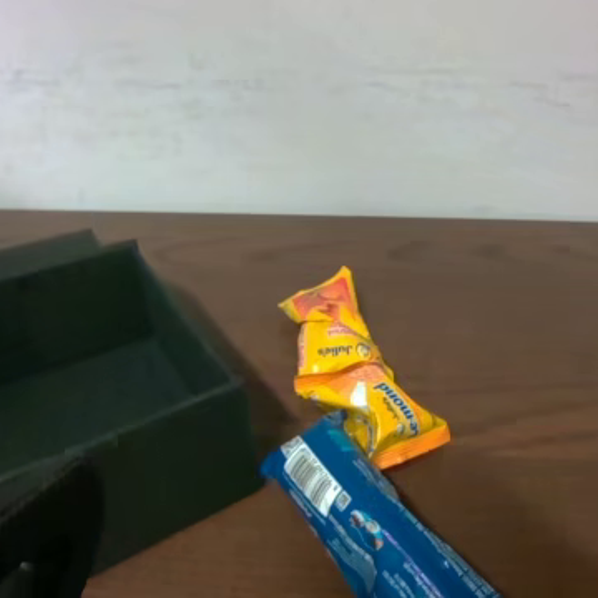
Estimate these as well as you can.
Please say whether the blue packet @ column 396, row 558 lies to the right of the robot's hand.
yes
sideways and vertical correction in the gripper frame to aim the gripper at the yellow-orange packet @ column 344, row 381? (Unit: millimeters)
left 6 mm / down 107 mm
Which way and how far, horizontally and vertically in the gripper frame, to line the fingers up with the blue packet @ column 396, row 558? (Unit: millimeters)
right 17 mm / down 116 mm
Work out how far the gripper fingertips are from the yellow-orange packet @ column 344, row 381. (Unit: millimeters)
225 mm
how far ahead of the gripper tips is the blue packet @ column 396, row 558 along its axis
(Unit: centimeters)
8.3 cm
